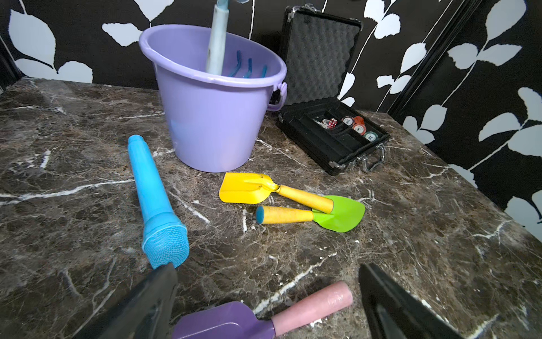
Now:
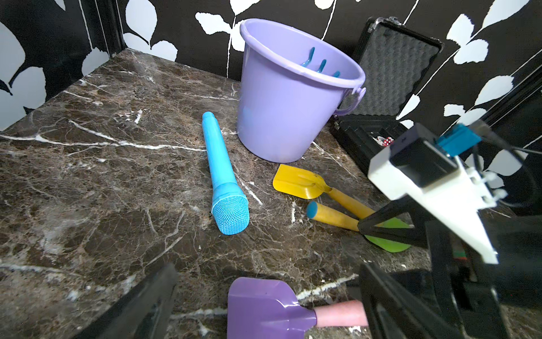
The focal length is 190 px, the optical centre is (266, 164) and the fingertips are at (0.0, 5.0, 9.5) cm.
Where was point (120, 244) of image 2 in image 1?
[31, 325]
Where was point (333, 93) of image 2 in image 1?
[256, 93]
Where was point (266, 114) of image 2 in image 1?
[196, 127]
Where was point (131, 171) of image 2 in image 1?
[40, 229]
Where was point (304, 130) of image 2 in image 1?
[240, 135]
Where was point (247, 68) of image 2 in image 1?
[160, 82]
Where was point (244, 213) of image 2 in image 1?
[177, 244]
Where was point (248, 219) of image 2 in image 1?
[190, 246]
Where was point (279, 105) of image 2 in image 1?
[204, 116]
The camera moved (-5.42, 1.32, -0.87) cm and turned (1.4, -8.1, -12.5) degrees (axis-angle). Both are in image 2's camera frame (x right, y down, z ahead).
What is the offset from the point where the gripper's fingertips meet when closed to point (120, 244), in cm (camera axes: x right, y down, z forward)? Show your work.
In image 1: (31, 325)
Lens distortion: small
With the camera's turn undone = (31, 325) rotated by (-1.4, 8.1, 12.5) degrees = (62, 263)
Shift in x = 62 - 120 = -58 px
Pixels from centre = 62 - 266 = -204 px
Depth = (focal length * move right - pixels from centre * move ahead) / shift = (190 * (-5.42) - (-204) * (-0.87)) / (-58) = (-1029.8 - 177.48) / (-58) = -1207.28 / (-58) = 20.8 cm
Right of the camera ≈ -15.9 cm
Down from the camera ≈ 8.2 cm
From the fingertips = (right, down, depth) - fingertips = (-15.9, 8.2, 20.8) - (0.0, 5.0, 9.5) = (-15.9, 3.2, 11.3) cm
Would closing now pinch that exact spot? no
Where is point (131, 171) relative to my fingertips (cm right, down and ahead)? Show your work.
In image 1: (40, 229)
Lens distortion: small
With the camera's turn undone = (40, 229) rotated by (-1.4, 8.1, 12.5) degrees = (87, 184)
Shift in x = 87 - 131 = -44 px
Pixels from centre = 87 - 266 = -179 px
Depth = (focal length * move right - pixels from centre * move ahead) / shift = (190 * (-5.42) - (-179) * (-0.87)) / (-44) = (-1029.8 - 155.73) / (-44) = -1185.53 / (-44) = 26.9 cm
Right of the camera = (x - centre x) * depth / focal length = (131 - 266) * 26.9 / 190 = -19.1 cm
Down from the camera = (y - centre y) * depth / focal length = (171 - 164) * 26.9 / 190 = 1.0 cm
From the fingertips = (right, down, depth) - fingertips = (-19.1, 1.0, 26.9) - (0.0, 5.0, 9.5) = (-19.1, -4.0, 17.4) cm
Would closing now pinch that exact spot? no
